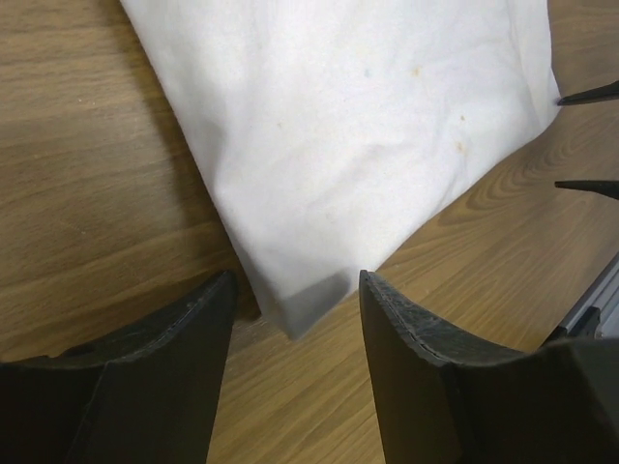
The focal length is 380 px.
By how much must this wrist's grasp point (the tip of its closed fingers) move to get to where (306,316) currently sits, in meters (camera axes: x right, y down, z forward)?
(0.003, 0.016, 0.003)

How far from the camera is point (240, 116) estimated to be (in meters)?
0.129

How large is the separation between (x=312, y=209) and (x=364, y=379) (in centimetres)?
11.6

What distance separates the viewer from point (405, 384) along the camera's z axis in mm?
83

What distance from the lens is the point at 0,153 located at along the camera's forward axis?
10.4cm

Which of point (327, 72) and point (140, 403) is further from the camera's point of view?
point (327, 72)

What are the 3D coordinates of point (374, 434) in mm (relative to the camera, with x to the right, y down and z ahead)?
(38, 118, 226)

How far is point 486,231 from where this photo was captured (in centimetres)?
28.6

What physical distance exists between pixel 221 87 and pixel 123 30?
1.40 inches

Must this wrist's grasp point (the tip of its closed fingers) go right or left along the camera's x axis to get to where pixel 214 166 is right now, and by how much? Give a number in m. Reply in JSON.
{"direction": "left", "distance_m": 0.027}

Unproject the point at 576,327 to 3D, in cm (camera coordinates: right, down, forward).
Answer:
(32.1, 10.9, 45.3)

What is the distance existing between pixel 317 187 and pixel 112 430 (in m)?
0.110

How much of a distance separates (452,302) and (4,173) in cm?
25.3

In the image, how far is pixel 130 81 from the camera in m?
0.123

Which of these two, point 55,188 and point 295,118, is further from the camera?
point 295,118

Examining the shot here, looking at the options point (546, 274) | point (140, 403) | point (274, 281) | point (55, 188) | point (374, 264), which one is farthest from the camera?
point (546, 274)

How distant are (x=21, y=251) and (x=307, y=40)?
121 millimetres

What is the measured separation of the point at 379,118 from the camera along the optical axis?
173 mm

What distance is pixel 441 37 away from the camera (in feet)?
0.650

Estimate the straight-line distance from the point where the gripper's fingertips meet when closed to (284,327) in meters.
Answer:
0.020

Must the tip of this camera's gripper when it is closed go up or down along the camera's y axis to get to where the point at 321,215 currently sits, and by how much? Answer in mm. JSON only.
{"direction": "up", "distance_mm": 25}

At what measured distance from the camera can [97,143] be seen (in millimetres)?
119

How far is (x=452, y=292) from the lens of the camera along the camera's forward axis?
264 mm

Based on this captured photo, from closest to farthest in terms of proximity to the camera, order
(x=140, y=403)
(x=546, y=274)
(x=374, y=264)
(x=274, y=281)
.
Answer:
(x=140, y=403), (x=274, y=281), (x=374, y=264), (x=546, y=274)

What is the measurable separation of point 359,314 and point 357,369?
1.25 inches

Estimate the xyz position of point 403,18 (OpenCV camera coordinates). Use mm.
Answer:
(44, -105, 179)
